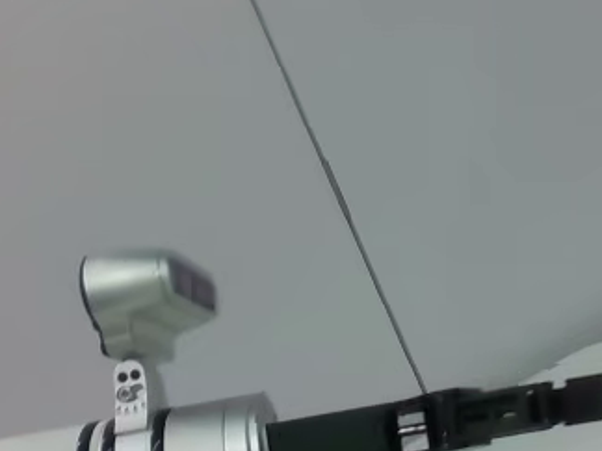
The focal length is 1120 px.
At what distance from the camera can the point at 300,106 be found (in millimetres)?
859

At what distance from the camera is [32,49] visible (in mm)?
802

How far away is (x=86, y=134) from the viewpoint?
81.9cm

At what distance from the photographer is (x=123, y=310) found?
543 millimetres

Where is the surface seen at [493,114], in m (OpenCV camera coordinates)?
(0.155, -0.090, 0.905)

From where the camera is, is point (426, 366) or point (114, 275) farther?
point (426, 366)

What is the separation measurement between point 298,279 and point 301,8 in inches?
8.09

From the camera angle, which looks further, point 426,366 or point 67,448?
point 426,366

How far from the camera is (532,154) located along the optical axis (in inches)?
36.18

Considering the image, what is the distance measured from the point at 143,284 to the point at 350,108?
36.8 centimetres

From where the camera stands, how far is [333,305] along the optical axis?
0.888 metres

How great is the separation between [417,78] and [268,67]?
12.0cm

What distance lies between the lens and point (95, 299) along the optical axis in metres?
0.542

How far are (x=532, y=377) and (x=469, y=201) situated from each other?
16.0 cm

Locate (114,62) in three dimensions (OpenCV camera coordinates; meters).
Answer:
(-0.133, -0.116, 0.818)

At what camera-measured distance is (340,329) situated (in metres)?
0.892

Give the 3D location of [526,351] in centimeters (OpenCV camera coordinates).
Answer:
(19.1, 10.7, 94.2)

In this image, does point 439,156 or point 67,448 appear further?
point 439,156

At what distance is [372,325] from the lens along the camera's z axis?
90.0cm

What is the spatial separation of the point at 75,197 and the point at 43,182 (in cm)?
2.4

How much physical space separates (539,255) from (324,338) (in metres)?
0.198
